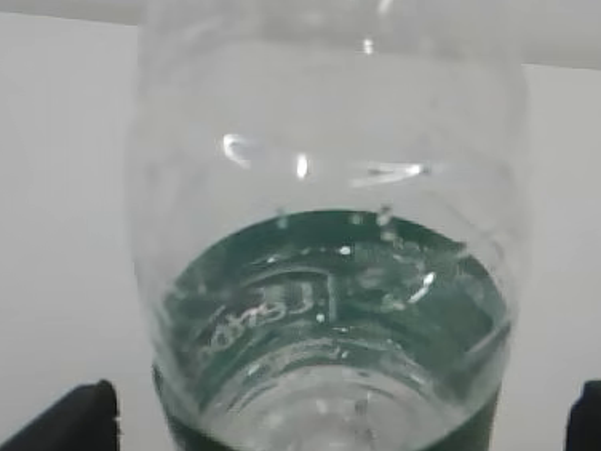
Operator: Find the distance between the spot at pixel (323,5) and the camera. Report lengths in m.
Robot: 0.399m.
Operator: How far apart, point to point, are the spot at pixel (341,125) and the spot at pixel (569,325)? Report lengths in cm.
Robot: 13.9cm.
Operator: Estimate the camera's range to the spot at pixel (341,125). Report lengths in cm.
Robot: 33.7cm.
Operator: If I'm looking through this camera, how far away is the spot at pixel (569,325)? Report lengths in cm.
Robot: 23.9cm.
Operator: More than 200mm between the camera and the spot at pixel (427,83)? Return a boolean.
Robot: True
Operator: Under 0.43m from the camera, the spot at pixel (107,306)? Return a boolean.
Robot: True
